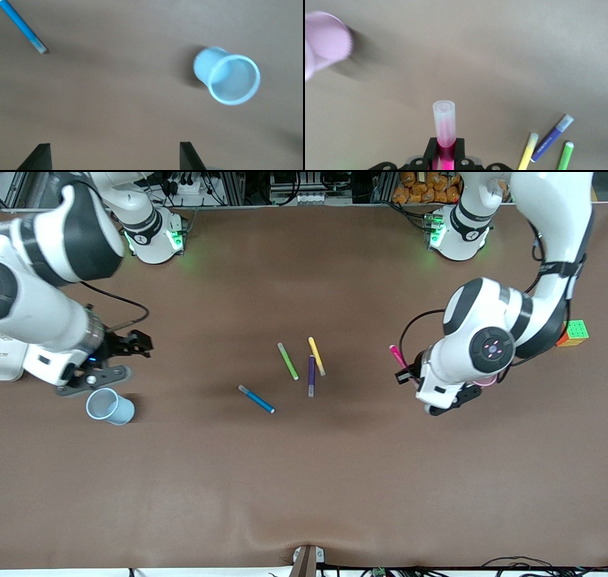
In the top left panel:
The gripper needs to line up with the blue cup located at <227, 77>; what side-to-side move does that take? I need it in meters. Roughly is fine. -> Best guess: 0.22 m to the right.
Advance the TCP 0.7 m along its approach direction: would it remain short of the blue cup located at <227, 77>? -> nope
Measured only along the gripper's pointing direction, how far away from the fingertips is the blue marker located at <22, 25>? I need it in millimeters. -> Something like 294 mm.
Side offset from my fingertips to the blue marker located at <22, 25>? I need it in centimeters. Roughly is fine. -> 20 cm to the left, roughly.
